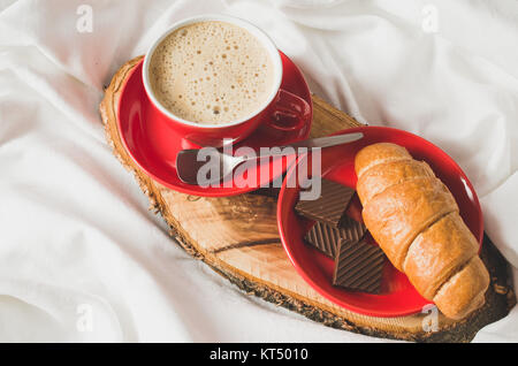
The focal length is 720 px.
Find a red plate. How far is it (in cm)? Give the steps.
Position in the image: (344, 173)
Endpoints: (312, 286), (436, 147)
Apparent size = √((436 − 312)² + (286 − 147)²) = 186 px
Real size ≈ 14.1 cm
Distance = focal length × real size ÷ apparent size = 720 × 14.1 ÷ 186 = 54.6 cm
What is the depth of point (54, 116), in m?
0.61
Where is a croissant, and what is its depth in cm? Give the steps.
Position in the image: (421, 228)
Endpoints: (368, 145), (474, 309)
Apparent size = √((474 − 368)² + (309 − 145)²) = 195 px
Real size ≈ 13.9 cm
Distance = focal length × real size ÷ apparent size = 720 × 13.9 ÷ 195 = 51.3 cm
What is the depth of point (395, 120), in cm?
61.9
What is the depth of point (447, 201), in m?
0.52
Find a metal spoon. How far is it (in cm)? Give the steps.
Position in the image: (231, 162)
Endpoints: (176, 169), (363, 135)
Apparent size = √((363 − 176)² + (169 − 135)²) = 190 px
Real size ≈ 14.0 cm
Distance = focal length × real size ÷ apparent size = 720 × 14.0 ÷ 190 = 53.1 cm
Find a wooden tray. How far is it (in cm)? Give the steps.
Position in the image: (263, 250)
Endpoints: (107, 136), (473, 333)
Apparent size = √((473 − 107)² + (333 − 136)²) = 416 px
Real size ≈ 32.1 cm
Distance = focal length × real size ÷ apparent size = 720 × 32.1 ÷ 416 = 55.6 cm
